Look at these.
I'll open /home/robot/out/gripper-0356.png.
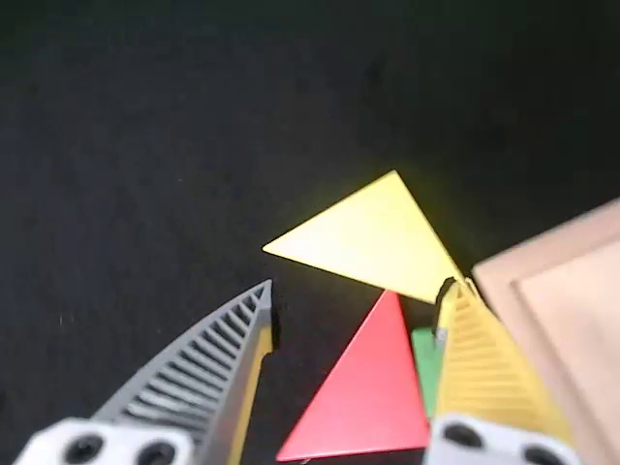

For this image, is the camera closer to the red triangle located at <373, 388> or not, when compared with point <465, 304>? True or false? False
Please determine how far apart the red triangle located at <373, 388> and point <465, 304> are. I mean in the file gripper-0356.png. About 8.6 centimeters
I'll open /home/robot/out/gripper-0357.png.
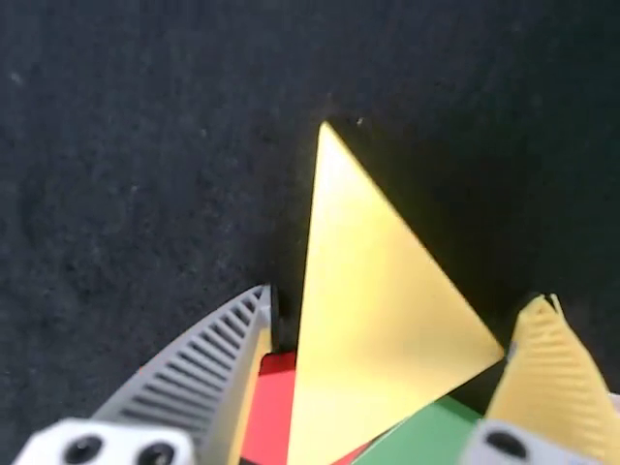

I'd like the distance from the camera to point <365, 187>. About 8.8 centimeters
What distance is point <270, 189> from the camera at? About 9.7 centimeters
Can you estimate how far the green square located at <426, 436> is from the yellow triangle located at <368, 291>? About 5.5 centimeters
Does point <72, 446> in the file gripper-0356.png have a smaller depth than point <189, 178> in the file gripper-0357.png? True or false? True
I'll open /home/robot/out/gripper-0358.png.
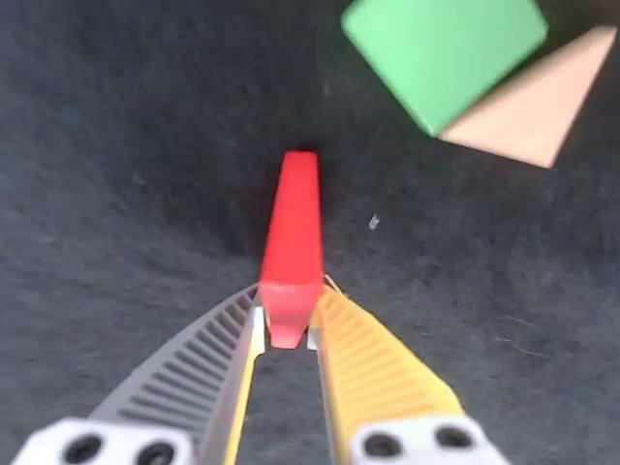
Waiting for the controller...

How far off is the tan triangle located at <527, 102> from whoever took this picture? About 11.1 centimeters
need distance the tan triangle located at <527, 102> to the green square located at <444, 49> About 2.8 centimeters
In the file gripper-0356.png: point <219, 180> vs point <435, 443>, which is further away Point <219, 180>
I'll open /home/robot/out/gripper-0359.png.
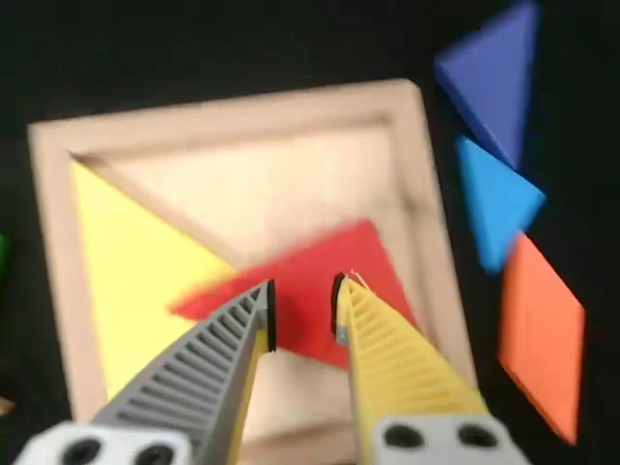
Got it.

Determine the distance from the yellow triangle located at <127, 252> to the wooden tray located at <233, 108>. About 5.7 centimeters
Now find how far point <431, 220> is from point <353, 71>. About 6.0 centimeters
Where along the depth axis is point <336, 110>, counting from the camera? About 15.0 centimeters
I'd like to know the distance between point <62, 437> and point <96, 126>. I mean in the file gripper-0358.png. About 7.0 centimeters
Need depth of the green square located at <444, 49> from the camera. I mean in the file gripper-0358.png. About 10.0 centimeters
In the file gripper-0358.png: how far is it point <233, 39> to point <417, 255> About 8.0 centimeters
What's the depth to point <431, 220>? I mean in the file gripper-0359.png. About 15.4 centimeters
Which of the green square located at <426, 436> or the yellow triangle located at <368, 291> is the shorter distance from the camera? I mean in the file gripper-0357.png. The yellow triangle
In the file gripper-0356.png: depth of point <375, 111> About 19.3 centimeters
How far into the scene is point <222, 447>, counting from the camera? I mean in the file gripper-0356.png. About 8.2 centimeters
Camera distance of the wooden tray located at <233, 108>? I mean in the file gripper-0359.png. About 14.5 centimeters
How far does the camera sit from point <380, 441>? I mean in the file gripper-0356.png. About 18.6 centimeters
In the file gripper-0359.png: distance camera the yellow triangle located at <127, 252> About 13.7 centimeters
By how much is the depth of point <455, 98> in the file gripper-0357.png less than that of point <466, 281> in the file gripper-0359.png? 7.2 centimeters
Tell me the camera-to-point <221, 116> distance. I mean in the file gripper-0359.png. About 14.4 centimeters
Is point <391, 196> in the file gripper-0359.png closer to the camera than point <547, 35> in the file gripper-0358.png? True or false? False
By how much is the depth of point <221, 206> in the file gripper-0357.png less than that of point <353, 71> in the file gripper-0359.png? 5.9 centimeters
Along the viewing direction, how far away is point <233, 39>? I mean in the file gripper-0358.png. About 10.3 centimeters
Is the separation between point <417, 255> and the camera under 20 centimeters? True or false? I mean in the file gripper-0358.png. True
